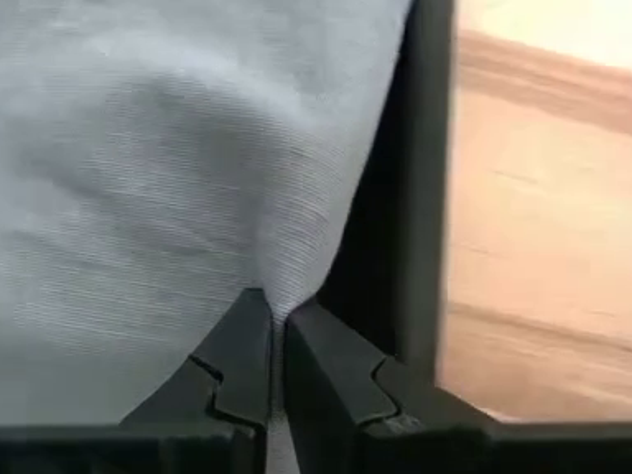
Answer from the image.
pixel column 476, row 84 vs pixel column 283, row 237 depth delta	1.8 inches.
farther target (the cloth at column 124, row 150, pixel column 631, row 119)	Pixel column 631, row 119.
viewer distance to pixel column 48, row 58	4.8 inches.
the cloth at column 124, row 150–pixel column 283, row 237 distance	1.7 inches.
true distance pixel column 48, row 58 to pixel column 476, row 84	4.5 inches.
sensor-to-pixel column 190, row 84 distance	4.7 inches.
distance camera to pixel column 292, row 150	4.6 inches.
